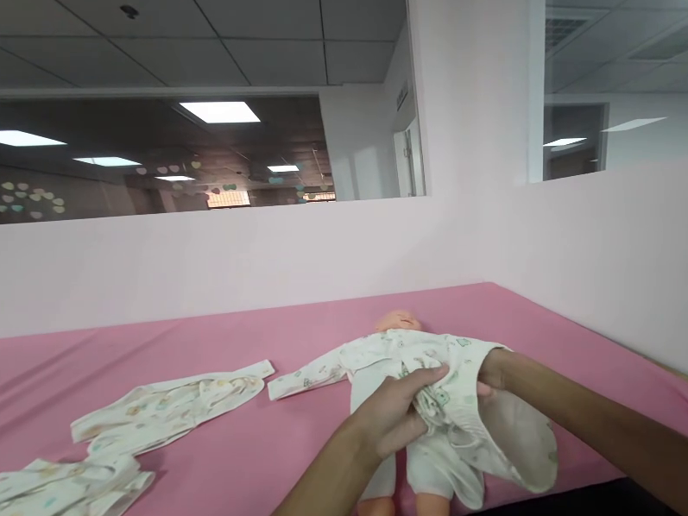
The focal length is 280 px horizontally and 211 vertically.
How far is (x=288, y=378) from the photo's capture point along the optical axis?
1.898ft

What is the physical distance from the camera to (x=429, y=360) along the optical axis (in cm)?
29.5

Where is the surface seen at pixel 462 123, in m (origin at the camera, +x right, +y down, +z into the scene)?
(0.386, -0.580, 0.826)

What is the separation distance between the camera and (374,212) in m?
1.029

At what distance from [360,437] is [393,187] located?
7.261ft

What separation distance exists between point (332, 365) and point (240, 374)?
0.689 ft

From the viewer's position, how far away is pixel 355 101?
6.556 ft

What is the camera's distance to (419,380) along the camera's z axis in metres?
0.267

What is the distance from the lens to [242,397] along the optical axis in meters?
0.589

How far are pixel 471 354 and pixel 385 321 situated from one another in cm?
35.0

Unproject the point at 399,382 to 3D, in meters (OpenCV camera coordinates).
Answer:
(0.057, 0.166, 0.276)

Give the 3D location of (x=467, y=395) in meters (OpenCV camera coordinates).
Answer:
(0.118, 0.172, 0.252)

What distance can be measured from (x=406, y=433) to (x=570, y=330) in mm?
569

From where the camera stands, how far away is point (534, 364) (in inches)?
11.11

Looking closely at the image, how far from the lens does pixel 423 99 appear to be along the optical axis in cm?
87.5

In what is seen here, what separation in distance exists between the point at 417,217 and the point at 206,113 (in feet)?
8.579

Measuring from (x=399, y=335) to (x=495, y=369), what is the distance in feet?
0.883

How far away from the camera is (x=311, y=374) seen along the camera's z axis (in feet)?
1.885
